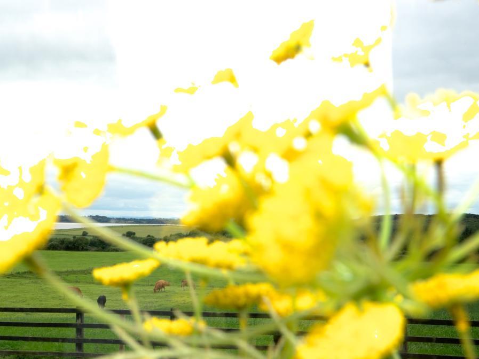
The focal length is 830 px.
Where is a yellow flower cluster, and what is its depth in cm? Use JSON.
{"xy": [13, 220], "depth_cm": 33.9}
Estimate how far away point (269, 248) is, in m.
0.290
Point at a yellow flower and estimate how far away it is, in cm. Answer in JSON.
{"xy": [304, 217], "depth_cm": 28.9}
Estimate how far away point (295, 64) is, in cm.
34.4
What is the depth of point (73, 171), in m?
0.352
